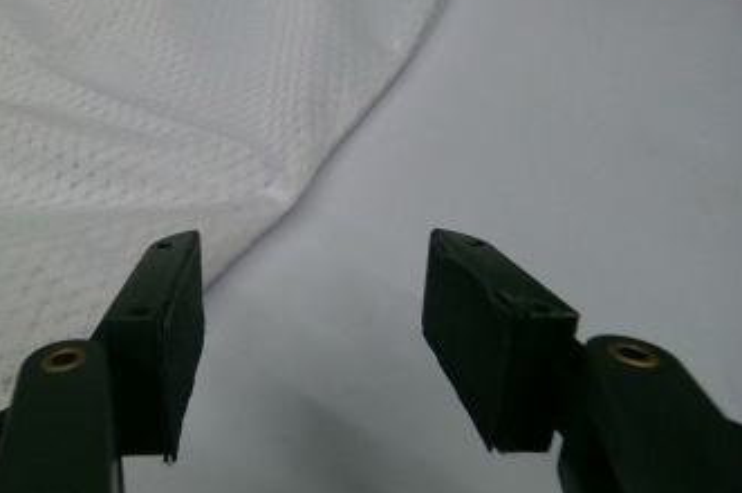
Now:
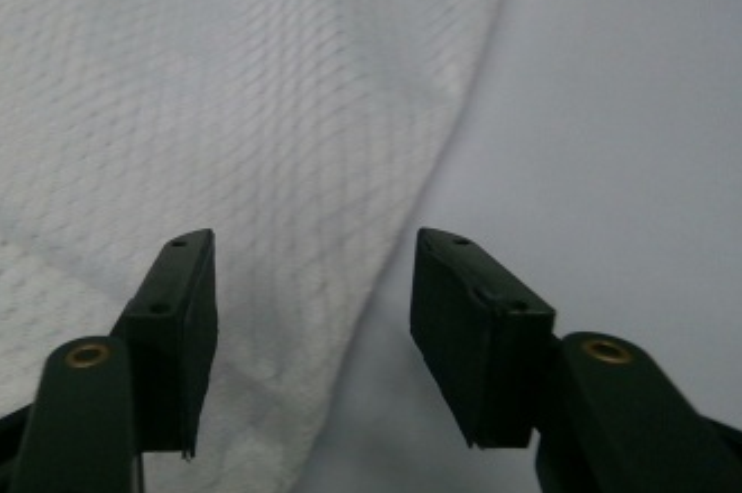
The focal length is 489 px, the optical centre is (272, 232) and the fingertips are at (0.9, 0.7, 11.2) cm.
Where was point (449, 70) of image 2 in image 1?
[397, 41]
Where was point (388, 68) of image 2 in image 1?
[359, 42]
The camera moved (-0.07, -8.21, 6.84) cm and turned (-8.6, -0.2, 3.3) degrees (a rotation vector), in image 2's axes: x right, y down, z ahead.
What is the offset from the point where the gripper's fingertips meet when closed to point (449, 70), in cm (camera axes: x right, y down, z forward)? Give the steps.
Same point in image 1: (397, 41)
Lens distortion: small
With the camera's turn undone = (397, 41) rotated by (8.6, 0.2, -3.3) degrees = (394, -58)
Shift in y = -58 - 70 = -128 px
Pixels from centre = -58 - 232 = -290 px
Depth = (focal length * move down - pixels from centre * move ahead) / shift = (489 * (-8.21) - (-290) * 6.84) / (-128) = (-4014.69 - (-1983.6)) / (-128) = -2031.09 / (-128) = 15.9 cm
Right of the camera = (x - centre x) * depth / focal length = (449 - 272) * 15.9 / 489 = 5.8 cm
Down from the camera = (y - centre y) * depth / focal length = (70 - 232) * 15.9 / 489 = -5.3 cm
From the fingertips = (right, down, depth) - fingertips = (5.8, -5.3, 15.9) - (0.9, 0.7, 11.2) = (4.9, -6.0, 4.7) cm
If I closed now, would that point be between the fingertips? no
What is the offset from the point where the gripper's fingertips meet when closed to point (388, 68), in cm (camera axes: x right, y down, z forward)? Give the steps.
Same point in image 1: (359, 42)
Lens distortion: small
With the camera's turn undone = (359, 42) rotated by (8.6, 0.2, -3.3) degrees = (353, -54)
Shift in y = -54 - 68 = -122 px
Pixels from centre = -54 - 232 = -286 px
Depth = (focal length * move down - pixels from centre * move ahead) / shift = (489 * (-8.21) - (-286) * 6.84) / (-122) = (-4014.69 - (-1956.24)) / (-122) = -2058.45 / (-122) = 16.9 cm
Right of the camera = (x - centre x) * depth / focal length = (388 - 272) * 16.9 / 489 = 4.0 cm
Down from the camera = (y - centre y) * depth / focal length = (68 - 232) * 16.9 / 489 = -5.7 cm
From the fingertips = (right, down, depth) - fingertips = (4.0, -5.7, 16.9) - (0.9, 0.7, 11.2) = (3.1, -6.4, 5.7) cm
If I closed now, would that point be between the fingertips? no
